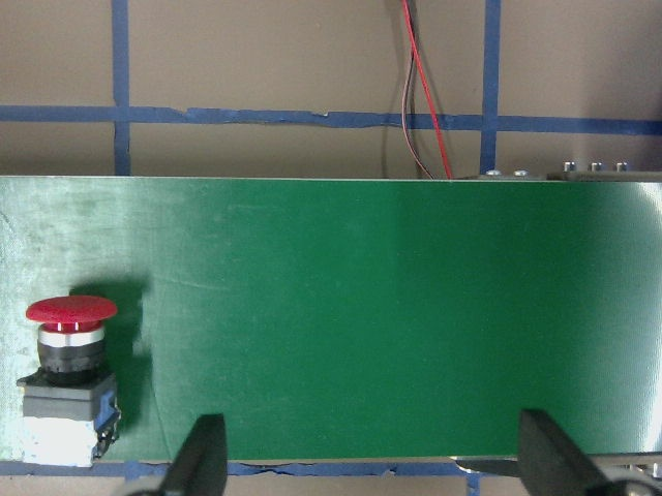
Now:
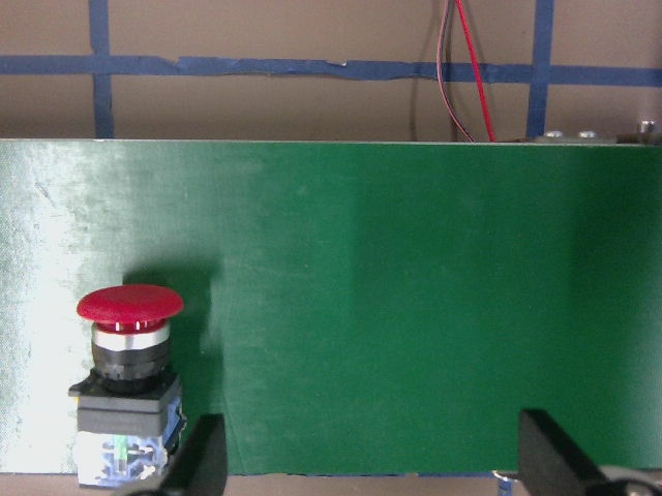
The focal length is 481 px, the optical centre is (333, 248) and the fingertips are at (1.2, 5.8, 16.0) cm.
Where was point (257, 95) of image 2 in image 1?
[252, 140]
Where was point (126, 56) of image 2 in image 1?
[143, 107]
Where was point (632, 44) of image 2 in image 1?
[565, 99]
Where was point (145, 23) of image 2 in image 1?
[160, 80]
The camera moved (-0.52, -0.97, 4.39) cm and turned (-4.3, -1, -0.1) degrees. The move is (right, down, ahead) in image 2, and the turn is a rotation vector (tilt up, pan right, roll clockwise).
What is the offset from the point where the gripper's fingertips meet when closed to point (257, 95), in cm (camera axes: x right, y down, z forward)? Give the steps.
In image 1: (252, 140)
Lens distortion: small
Corrected for the turn = (252, 140) rotated by (4.3, 1, 0.1) degrees = (259, 102)
Disparity in y = 102 − 95 = 7 px, too small to triangulate
Depth ≈ 26.0 cm
Right of the camera = (x − centre x) × depth / focal length = (257 − 333) × 26.0 / 481 = -4.1 cm
Down from the camera = (y − centre y) × depth / focal length = (95 − 248) × 26.0 / 481 = -8.3 cm
From the fingertips = (right, down, depth) − fingertips = (-4.1, -8.3, 26.0) − (1.2, 5.8, 16.0) = (-5.3, -14.1, 10.0) cm
Between the fingers? no
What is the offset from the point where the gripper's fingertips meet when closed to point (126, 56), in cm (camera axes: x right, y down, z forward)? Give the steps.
In image 1: (143, 107)
Lens distortion: small
Corrected for the turn = (143, 107) rotated by (4.3, 1, 0.1) degrees = (148, 68)
Disparity in x = 148 − 126 = 22 px
Pixels from centre = 148 − 333 = -185 px
Depth = (focal length × move right − pixels from centre × move ahead) / disparity = (481 × (-0.52) − (-185) × 4.39) / 22 = (-250.12 − (-812.15)) / 22 = 562.03 / 22 = 25.5 cm
Right of the camera = (x − centre x) × depth / focal length = (126 − 333) × 25.5 / 481 = -11.0 cm
Down from the camera = (y − centre y) × depth / focal length = (56 − 248) × 25.5 / 481 = -10.2 cm
From the fingertips = (right, down, depth) − fingertips = (-11.0, -10.2, 25.5) − (1.2, 5.8, 16.0) = (-12.2, -16.0, 9.5) cm
Between the fingers? no
